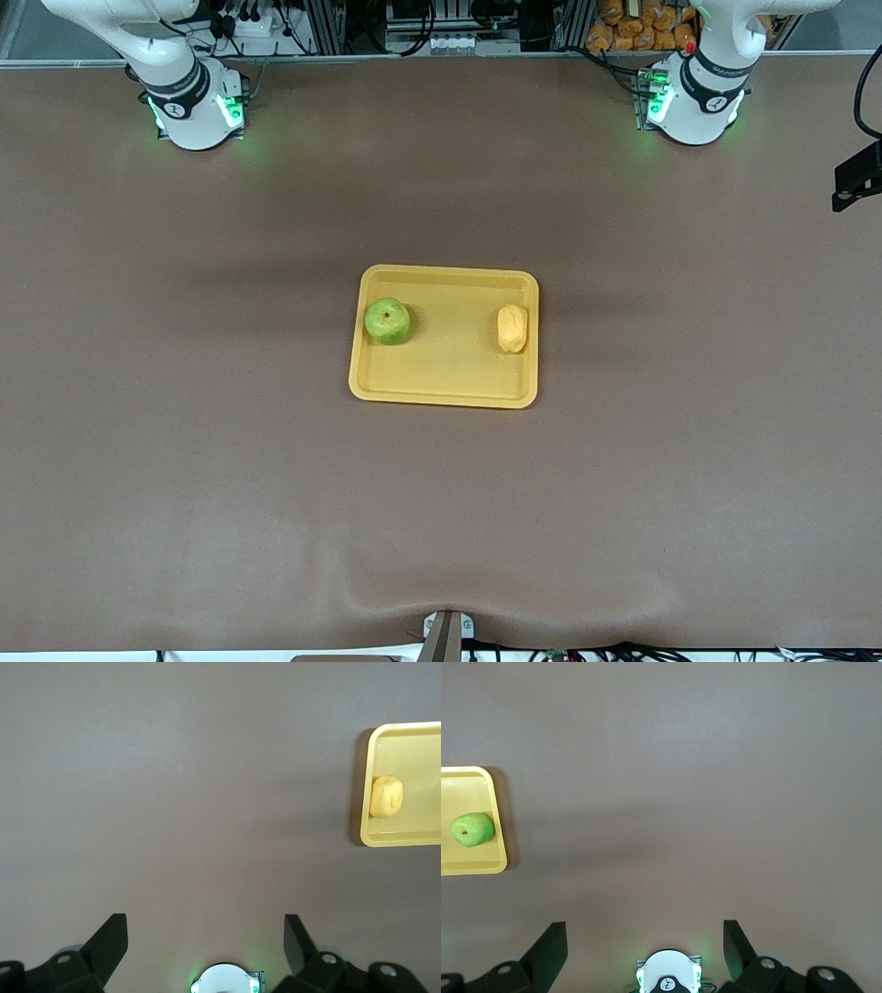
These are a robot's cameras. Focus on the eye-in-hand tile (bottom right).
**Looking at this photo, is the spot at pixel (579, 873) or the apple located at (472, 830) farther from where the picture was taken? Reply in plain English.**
Of the spot at pixel (579, 873) and the apple located at (472, 830), the more remote from the camera is the spot at pixel (579, 873).

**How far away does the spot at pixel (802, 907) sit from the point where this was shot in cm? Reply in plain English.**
The spot at pixel (802, 907) lies at roughly 72.9 centimeters from the camera.

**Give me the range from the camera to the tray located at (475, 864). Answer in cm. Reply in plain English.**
The tray located at (475, 864) appears at a camera distance of 67.7 centimeters.

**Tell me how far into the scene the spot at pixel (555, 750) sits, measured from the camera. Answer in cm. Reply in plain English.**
The camera sees the spot at pixel (555, 750) at a depth of 62.0 centimeters.

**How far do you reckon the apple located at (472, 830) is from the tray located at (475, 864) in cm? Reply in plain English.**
Going straight from the apple located at (472, 830) to the tray located at (475, 864) covers 13.1 centimeters.

